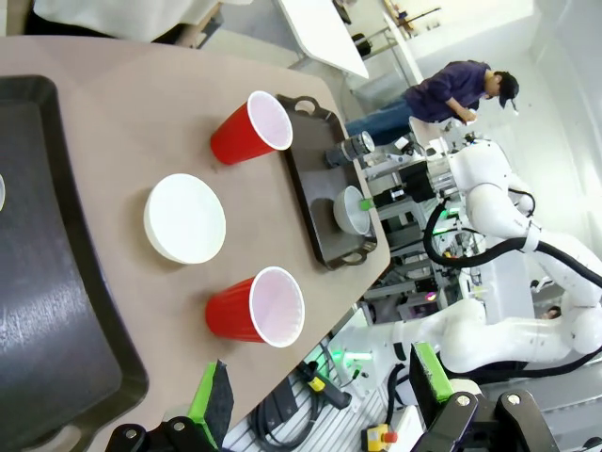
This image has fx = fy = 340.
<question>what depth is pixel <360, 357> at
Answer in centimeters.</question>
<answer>87.8 centimeters</answer>
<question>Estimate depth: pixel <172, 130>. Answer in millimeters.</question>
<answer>466 millimeters</answer>
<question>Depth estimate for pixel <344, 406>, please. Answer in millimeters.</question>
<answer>802 millimeters</answer>
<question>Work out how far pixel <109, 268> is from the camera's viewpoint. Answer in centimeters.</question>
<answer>34.5 centimeters</answer>
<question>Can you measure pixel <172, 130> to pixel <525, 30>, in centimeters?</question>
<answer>386.7 centimeters</answer>
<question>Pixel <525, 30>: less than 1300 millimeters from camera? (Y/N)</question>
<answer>N</answer>
